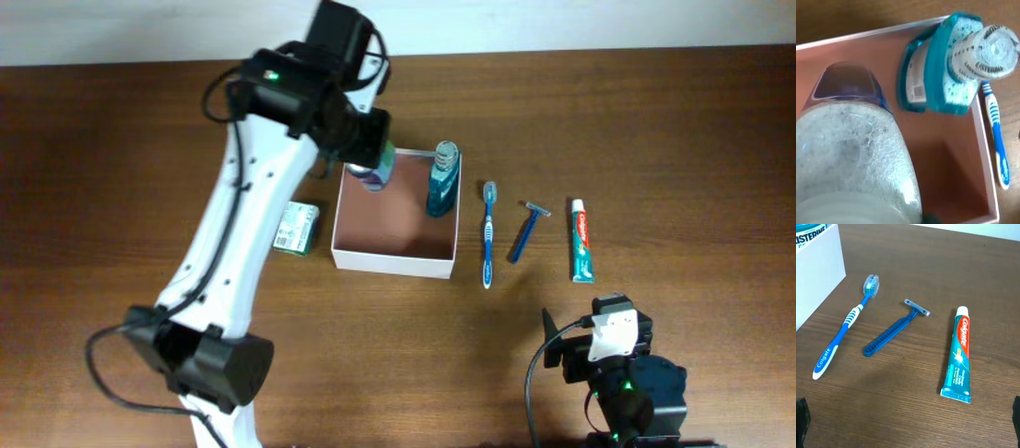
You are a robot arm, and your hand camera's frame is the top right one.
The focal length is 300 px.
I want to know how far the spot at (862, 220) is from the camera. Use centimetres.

About 7.2cm.

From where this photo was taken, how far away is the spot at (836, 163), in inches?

About 3.3in.

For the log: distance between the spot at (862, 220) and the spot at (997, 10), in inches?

About 14.4in.

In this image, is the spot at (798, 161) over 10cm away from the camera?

No.

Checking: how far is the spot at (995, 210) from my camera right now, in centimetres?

About 28.7cm.

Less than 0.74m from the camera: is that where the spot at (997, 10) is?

Yes.

